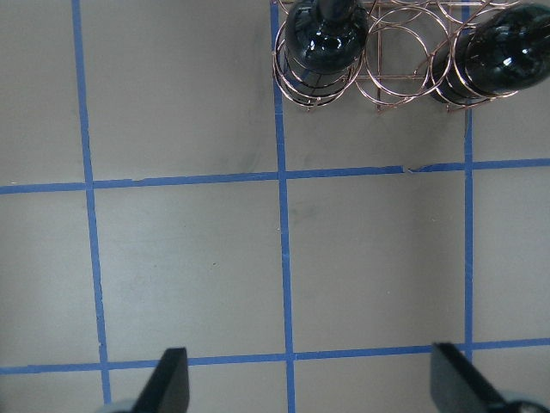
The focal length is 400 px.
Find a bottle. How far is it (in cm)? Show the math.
Pixel: (503, 56)
Opposite edges: (486, 21), (506, 92)
Apparent size = sqrt((506 - 486)^2 + (92 - 21)^2) = 74 px
True size: about 6.6 cm
Distance from the camera = focal length * true size / apparent size = 400 * 6.6 / 74 = 35.7 cm
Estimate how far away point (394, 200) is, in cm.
51.0
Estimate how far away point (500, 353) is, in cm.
53.1
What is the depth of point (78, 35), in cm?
48.7
